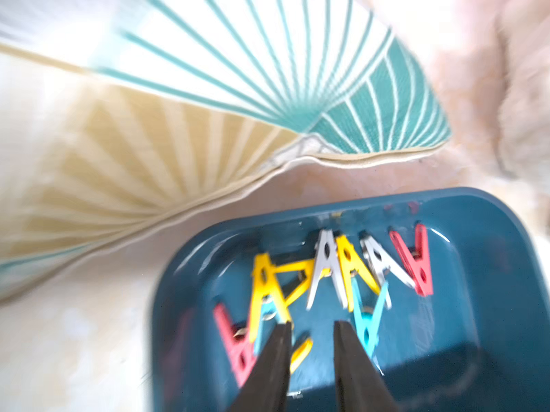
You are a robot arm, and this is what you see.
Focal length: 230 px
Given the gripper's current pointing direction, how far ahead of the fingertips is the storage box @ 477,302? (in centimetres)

8.4 centimetres

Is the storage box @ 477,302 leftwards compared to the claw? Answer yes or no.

no

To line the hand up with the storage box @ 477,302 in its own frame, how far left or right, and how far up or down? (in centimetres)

right 15.0 centimetres, down 7.9 centimetres

